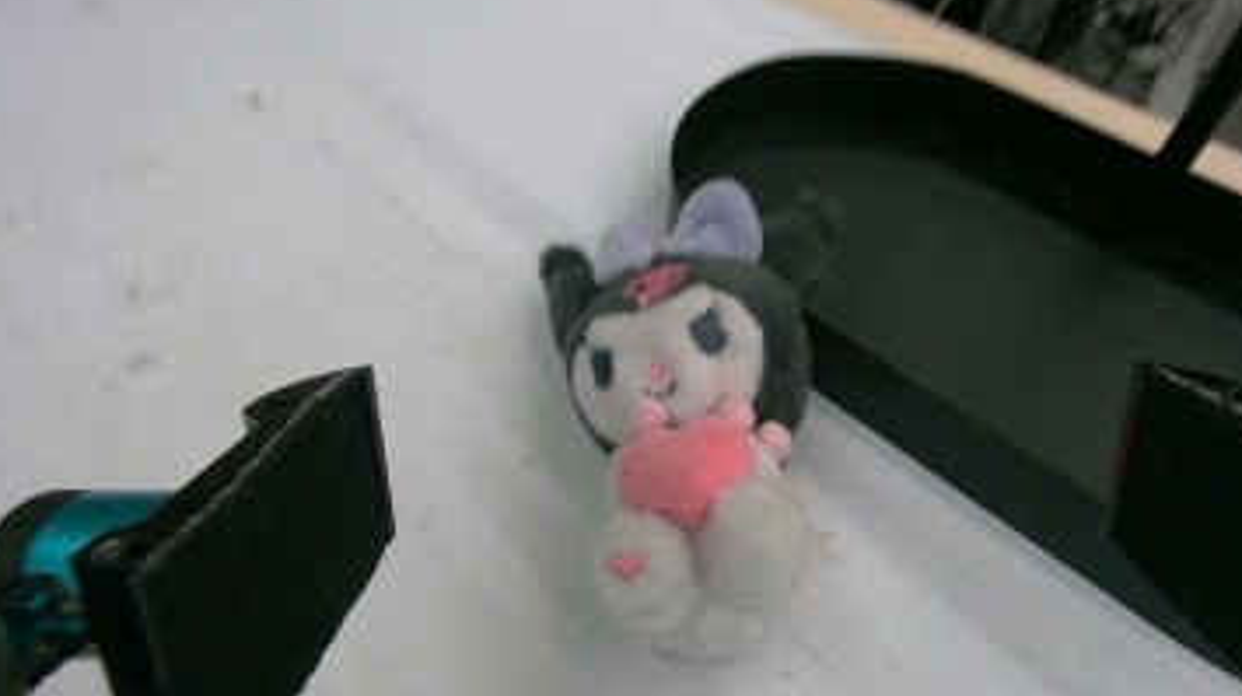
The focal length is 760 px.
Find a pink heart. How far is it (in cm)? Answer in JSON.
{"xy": [687, 459], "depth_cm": 16.0}
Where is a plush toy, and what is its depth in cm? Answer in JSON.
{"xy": [676, 320], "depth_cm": 18.3}
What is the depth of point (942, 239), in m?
0.288
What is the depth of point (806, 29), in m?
0.385
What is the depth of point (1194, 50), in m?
1.515
